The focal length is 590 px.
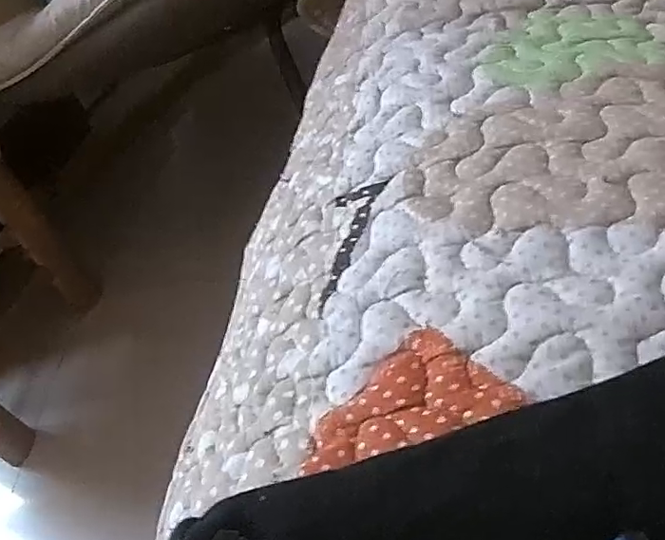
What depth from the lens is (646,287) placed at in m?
0.153

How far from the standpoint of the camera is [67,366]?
2.477ft

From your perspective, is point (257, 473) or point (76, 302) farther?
point (76, 302)

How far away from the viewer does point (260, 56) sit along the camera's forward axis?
1.211 meters

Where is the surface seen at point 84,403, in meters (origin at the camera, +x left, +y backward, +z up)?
(0.327, -0.696, -0.157)

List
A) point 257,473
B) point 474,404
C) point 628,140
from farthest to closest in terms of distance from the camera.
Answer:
point 628,140 → point 257,473 → point 474,404

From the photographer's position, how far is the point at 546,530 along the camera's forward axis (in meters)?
0.106

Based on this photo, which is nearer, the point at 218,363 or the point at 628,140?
the point at 628,140

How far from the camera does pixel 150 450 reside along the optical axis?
60.8 cm

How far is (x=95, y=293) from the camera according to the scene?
32.50 inches

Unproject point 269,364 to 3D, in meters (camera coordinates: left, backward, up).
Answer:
(0.023, -0.210, -0.034)

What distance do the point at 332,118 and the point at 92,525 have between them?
1.706 ft

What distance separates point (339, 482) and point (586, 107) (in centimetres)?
17.7

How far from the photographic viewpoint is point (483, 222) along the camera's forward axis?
19.1 cm

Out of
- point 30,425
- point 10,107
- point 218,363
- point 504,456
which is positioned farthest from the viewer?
point 30,425

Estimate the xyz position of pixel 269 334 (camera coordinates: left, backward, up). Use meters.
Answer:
(0.024, -0.220, -0.024)

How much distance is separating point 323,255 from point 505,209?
0.071 metres

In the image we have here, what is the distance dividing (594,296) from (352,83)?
0.192 meters

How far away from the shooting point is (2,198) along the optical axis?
2.217 ft

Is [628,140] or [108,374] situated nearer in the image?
[628,140]

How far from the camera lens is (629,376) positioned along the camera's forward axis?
12.4cm

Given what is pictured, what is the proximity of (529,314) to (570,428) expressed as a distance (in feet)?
0.159

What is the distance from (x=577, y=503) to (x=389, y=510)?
41mm
